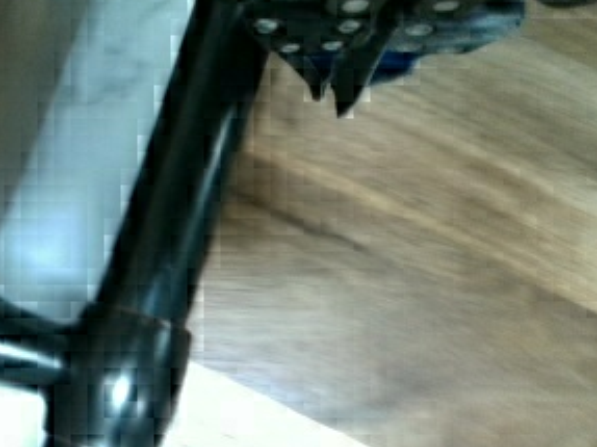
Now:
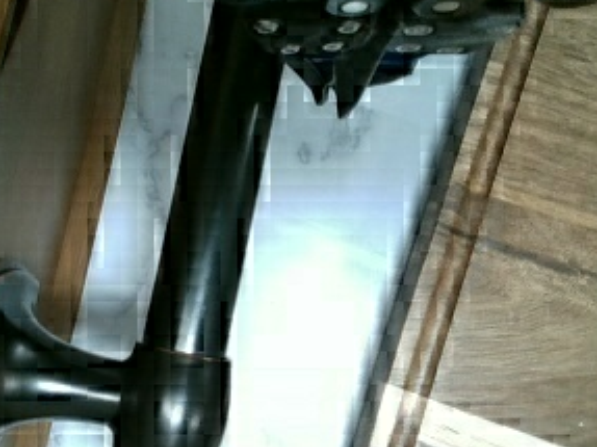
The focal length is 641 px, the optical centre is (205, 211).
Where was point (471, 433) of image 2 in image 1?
[198, 390]
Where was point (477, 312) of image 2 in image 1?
[221, 263]
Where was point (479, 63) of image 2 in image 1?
hidden
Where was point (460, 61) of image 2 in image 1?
hidden
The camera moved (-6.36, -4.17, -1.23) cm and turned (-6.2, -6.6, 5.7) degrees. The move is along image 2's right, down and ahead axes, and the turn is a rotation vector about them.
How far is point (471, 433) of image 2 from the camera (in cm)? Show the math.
Same point in image 1: (198, 390)
Lens distortion: small
Corrected for the turn = (198, 390) rotated by (6.2, 6.6, -5.7) degrees = (285, 314)
Disparity in x = 285 − 471 = -186 px
Pixels from centre = 285 − 205 = 80 px
Depth = (focal length × move right − pixels from centre × move ahead) ÷ disparity = (641 × (-6.36) − 80 × (-1.23)) ÷ (-186) = (-4076.76 − (-98.4)) ÷ (-186) = -3978.36 ÷ (-186) = 21.4 cm
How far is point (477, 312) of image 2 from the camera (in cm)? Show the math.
Same point in image 1: (221, 263)
Lens distortion: small
Corrected for the turn = (221, 263) rotated by (6.2, 6.6, -5.7) degrees = (297, 188)
Disparity in x = 297 − 477 = -180 px
Pixels from centre = 297 − 205 = 92 px
Depth = (focal length × move right − pixels from centre × move ahead) ÷ disparity = (641 × (-6.36) − 92 × (-1.23)) ÷ (-180) = (-4076.76 − (-113.16)) ÷ (-180) = -3963.6 ÷ (-180) = 22.0 cm
